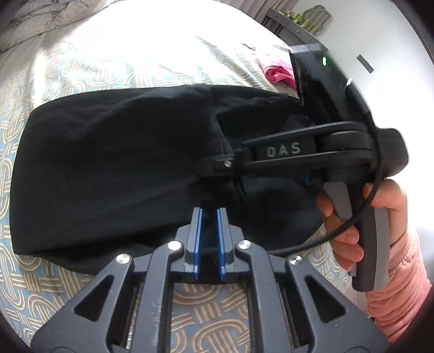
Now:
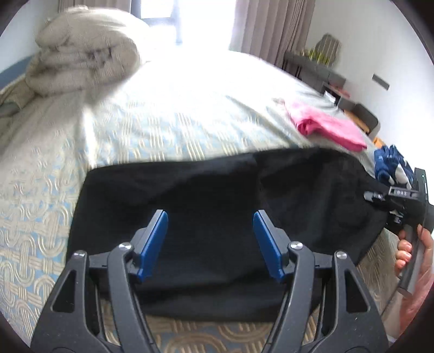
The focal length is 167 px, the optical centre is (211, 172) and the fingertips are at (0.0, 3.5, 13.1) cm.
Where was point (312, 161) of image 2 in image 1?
[277, 108]
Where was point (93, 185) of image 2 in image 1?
[34, 126]
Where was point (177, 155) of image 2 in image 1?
[123, 86]
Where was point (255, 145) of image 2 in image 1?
[213, 79]
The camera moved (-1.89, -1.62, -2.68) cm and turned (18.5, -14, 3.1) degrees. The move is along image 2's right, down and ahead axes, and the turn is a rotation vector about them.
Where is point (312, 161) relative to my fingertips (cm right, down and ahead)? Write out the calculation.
Match in image 1: (277, 108)
Lens distortion: too large to triangulate
Depth by eye: about 26.1 cm
Right of the camera: about 18.4 cm
Down from the camera: about -1.9 cm
From the fingertips = (right, down, depth) - fingertips = (18.4, -1.9, 26.1) - (0.0, 3.5, 13.1) = (18.4, -5.4, 13.0) cm
Between the fingers? no
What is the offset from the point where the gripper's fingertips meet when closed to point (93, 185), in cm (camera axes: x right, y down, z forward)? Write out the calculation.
Match in image 1: (34, 126)
Lens distortion: too large to triangulate
Depth by eye: about 20.2 cm
Right of the camera: about -17.3 cm
Down from the camera: about 2.0 cm
From the fingertips = (right, down, depth) - fingertips = (-17.3, 2.0, 20.2) - (0.0, 3.5, 13.1) = (-17.3, -1.5, 7.1) cm
Between the fingers? no
